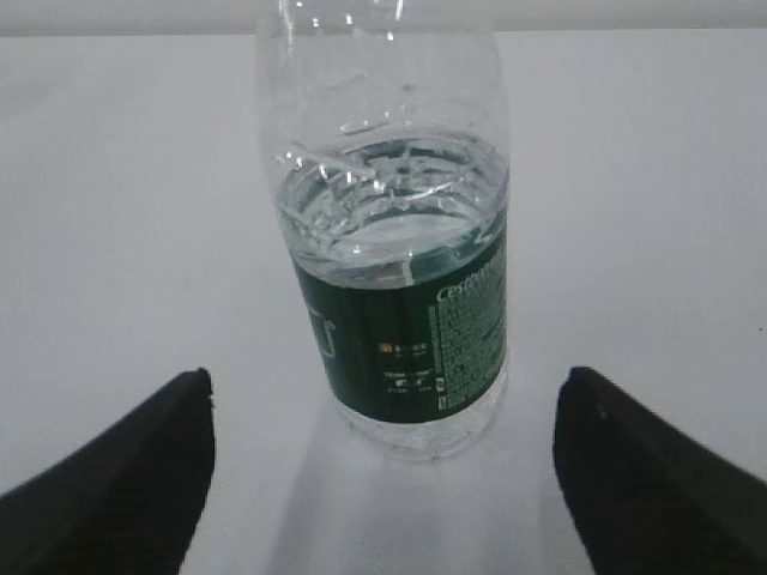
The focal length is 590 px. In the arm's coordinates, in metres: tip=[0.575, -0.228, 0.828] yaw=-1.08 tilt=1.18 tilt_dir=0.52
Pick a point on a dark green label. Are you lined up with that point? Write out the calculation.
Dark green label: pixel (414, 330)
Where the gripper would land if it went straight down: (397, 521)
Offset right in the picture ≈ 0.008 m
Offset up in the picture ≈ 0.022 m
Picture right, in the arm's axes = (cos(yaw), sin(yaw)) = (cos(-1.08), sin(-1.08)) = (0.471, -0.882)
Picture up, in the arm's axes = (-sin(yaw), cos(yaw)) = (0.882, 0.471)
Move = offset right × picture right + offset up × picture up = 0.008 × (0.471, -0.882) + 0.022 × (0.882, 0.471) = (0.023, 0.003) m
Goal = tip + move = (0.575, -0.228) + (0.023, 0.003) = (0.598, -0.225) m
Length of the move = √(0.023² + 0.003²) = 0.023 m
Lined up (within 0.02 m)? 0.023 ≥ 0.02, so no
